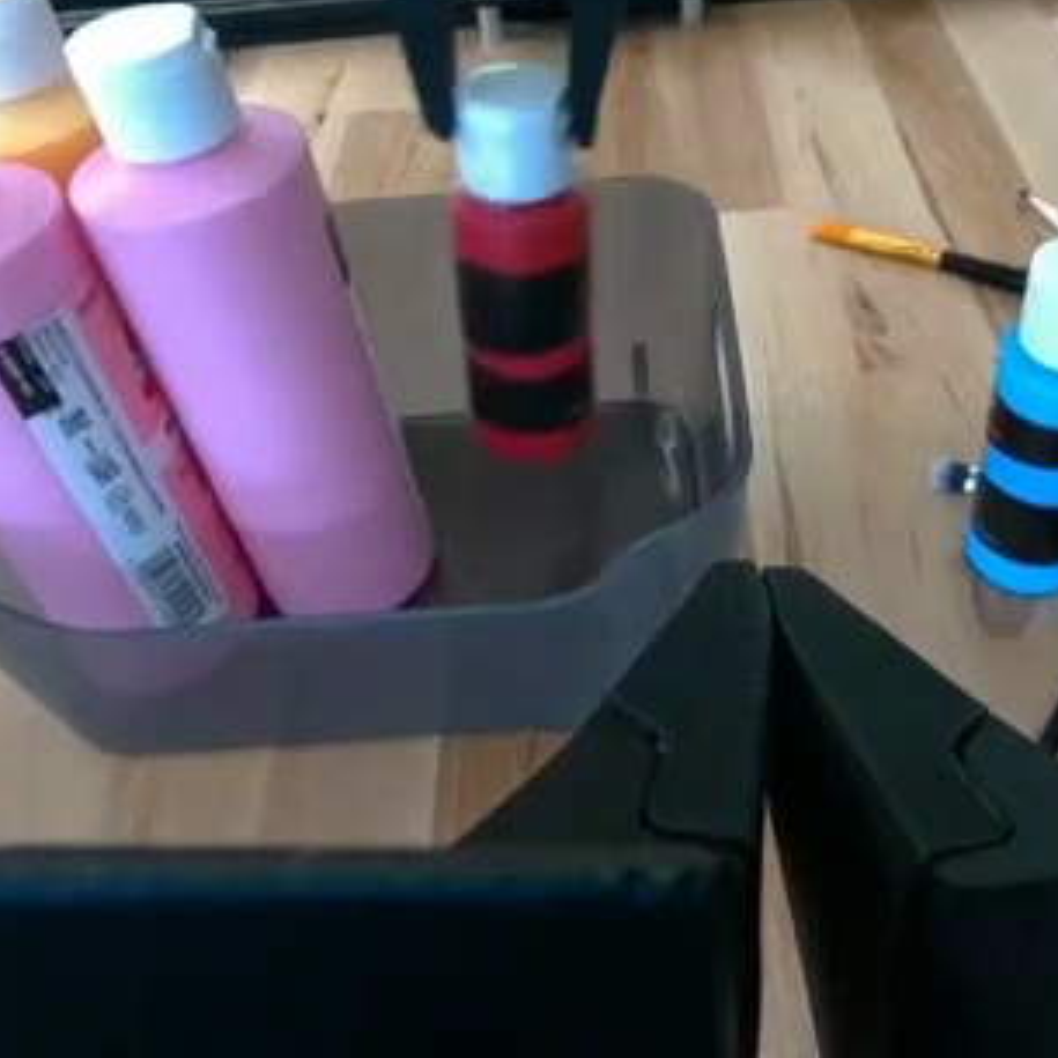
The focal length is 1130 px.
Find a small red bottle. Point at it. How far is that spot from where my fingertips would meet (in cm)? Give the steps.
Where the fingertips would meet: pixel (767, 639), depth ≈ 11.0 cm
Small red bottle: pixel (522, 206), depth ≈ 24.9 cm
Ahead = object depth - fingertip depth = 24.9 - 11.0 = 13.9 cm
Right of the fingertips ≈ -4.1 cm
Down from the fingertips ≈ -7.1 cm
Straight-line distance = √(ahead² + right² + down²) = √(13.9² + (-4.1)² + (-7.1)²) = 16.1 cm
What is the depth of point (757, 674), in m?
0.081
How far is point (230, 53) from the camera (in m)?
0.599
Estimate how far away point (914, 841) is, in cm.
6.1
